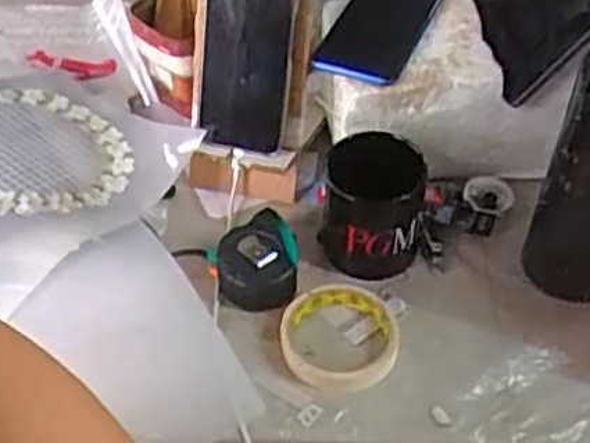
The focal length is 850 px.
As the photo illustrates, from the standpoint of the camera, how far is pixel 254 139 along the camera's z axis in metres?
0.76

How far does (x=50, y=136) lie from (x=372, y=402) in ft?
1.31

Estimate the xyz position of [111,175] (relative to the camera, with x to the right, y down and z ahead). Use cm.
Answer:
(-16.8, -4.2, 77.2)

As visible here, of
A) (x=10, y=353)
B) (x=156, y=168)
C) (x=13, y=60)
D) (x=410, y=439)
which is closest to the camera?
(x=10, y=353)

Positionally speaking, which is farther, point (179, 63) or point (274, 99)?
point (179, 63)

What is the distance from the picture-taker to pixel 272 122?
76.7cm

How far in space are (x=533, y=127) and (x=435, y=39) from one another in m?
0.12

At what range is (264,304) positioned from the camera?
71.9 centimetres

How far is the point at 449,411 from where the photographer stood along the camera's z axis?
2.154ft

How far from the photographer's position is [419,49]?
2.548 feet

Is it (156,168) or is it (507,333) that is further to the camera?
(156,168)

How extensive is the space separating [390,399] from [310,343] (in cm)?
8.3

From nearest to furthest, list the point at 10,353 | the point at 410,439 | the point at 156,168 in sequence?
the point at 10,353 → the point at 410,439 → the point at 156,168

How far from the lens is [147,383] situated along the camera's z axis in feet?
2.18

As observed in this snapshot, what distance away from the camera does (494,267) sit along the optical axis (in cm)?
74.4

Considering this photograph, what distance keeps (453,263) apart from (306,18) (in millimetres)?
252

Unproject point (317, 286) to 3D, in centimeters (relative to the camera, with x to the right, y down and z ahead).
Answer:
(1.9, 5.5, 72.2)

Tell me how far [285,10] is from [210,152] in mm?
145

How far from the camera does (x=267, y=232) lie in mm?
727

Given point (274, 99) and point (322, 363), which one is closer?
point (322, 363)

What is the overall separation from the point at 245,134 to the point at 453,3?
232 mm

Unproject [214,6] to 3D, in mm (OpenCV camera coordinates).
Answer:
(-69, -185, 731)

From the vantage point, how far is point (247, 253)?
0.72 m
